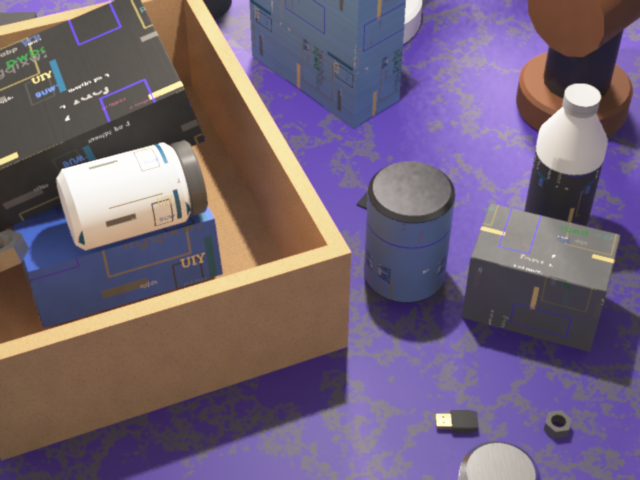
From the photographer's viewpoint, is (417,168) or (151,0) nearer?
(417,168)

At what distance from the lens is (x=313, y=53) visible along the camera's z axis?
117.6 centimetres

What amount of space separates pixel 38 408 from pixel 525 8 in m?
0.754

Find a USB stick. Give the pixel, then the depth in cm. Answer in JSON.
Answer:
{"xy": [458, 421], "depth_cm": 93.2}

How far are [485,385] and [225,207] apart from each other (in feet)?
1.015

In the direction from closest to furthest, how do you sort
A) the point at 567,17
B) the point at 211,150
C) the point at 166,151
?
the point at 166,151 < the point at 567,17 < the point at 211,150

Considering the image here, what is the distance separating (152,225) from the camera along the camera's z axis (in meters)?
0.951

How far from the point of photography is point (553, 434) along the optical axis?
927mm

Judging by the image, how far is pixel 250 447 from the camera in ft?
3.029

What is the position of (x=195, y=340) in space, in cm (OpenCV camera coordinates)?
(-9.8, 7.9, 90.6)

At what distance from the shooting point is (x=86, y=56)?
40.41 inches

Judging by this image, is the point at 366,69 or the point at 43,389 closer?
the point at 43,389

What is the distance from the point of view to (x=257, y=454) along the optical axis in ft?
3.015

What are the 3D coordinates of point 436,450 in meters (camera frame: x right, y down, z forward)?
(0.093, 0.169, 0.922)

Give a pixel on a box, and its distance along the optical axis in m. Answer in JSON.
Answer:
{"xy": [539, 276], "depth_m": 0.947}

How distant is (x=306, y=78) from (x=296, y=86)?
0.086 feet

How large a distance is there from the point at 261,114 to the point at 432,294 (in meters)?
0.221

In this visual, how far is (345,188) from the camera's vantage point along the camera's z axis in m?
1.129

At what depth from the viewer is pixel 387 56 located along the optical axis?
1.158 meters
